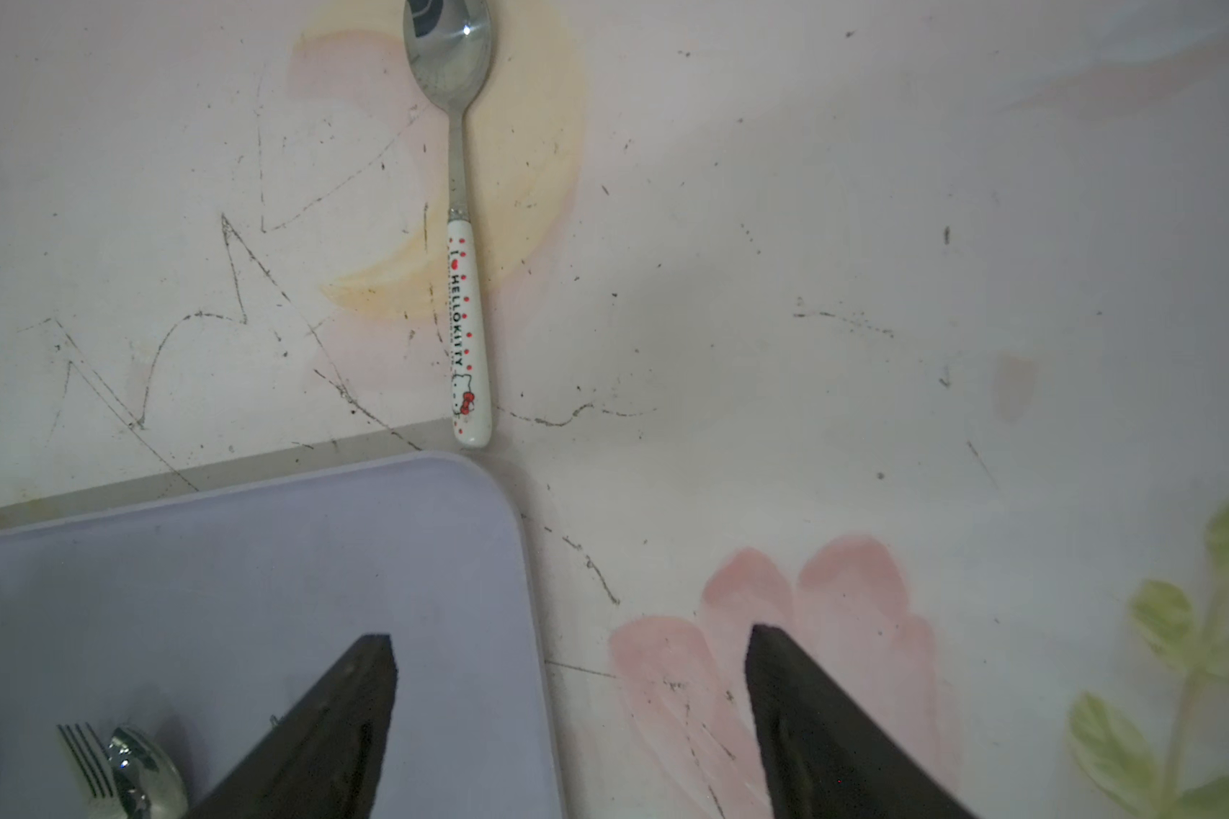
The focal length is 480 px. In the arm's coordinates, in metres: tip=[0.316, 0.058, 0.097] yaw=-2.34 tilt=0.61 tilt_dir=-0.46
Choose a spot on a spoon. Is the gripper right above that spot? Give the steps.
Spoon: pixel (449, 34)
Going straight down, the gripper lands at: (616, 559)
Offset right in the image ~ -0.059 m
Offset up in the image ~ 0.180 m
Image right, in the arm's axes = (cos(yaw), sin(yaw)) = (cos(-2.34), sin(-2.34)) = (-0.696, -0.718)
Image up, in the arm's axes = (-sin(yaw), cos(yaw)) = (0.718, -0.696)
Move = offset right * image right + offset up * image up = -0.059 * (-0.696, -0.718) + 0.180 * (0.718, -0.696) = (0.170, -0.083) m
Target = tip + move = (0.316, 0.058) + (0.170, -0.083) = (0.486, -0.025) m
Length of the move = sqrt(0.170**2 + (-0.083)**2) = 0.189 m
Lined up (within 0.02 m)? 0.189 >= 0.02, so no
